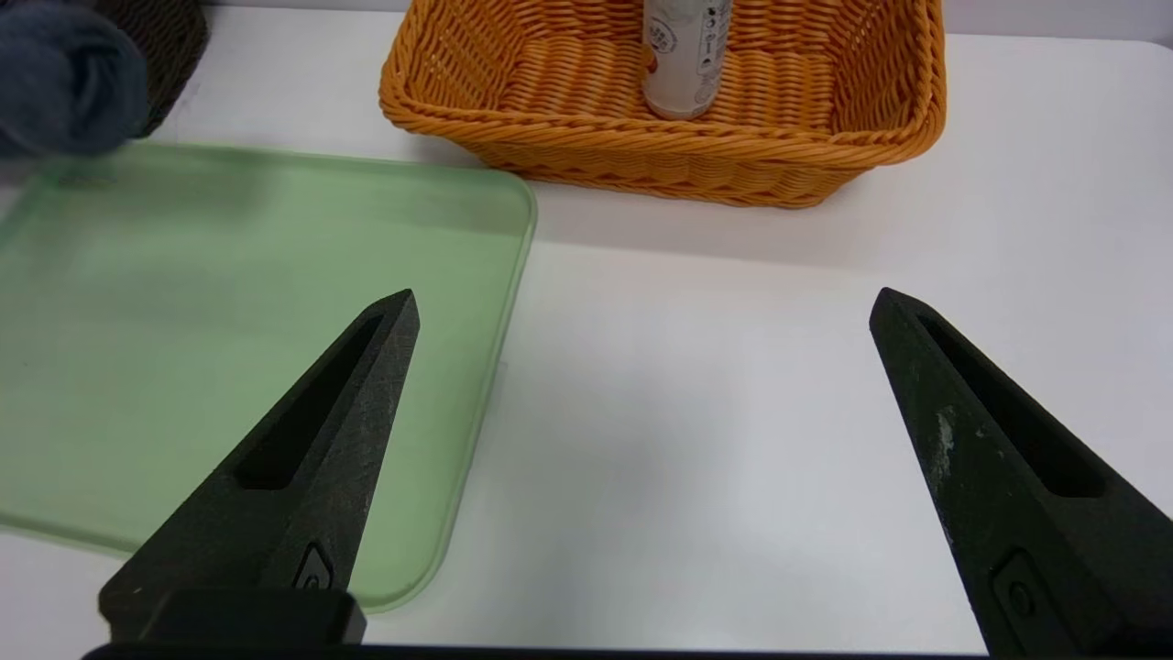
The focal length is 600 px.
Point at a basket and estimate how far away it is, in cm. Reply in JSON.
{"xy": [510, 71], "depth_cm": 43.3}
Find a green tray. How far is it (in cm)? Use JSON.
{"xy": [197, 258], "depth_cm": 39.7}
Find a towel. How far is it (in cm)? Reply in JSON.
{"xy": [75, 102], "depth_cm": 23.6}
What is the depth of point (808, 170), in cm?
31.1
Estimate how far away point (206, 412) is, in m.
0.346
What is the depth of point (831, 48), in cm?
40.1
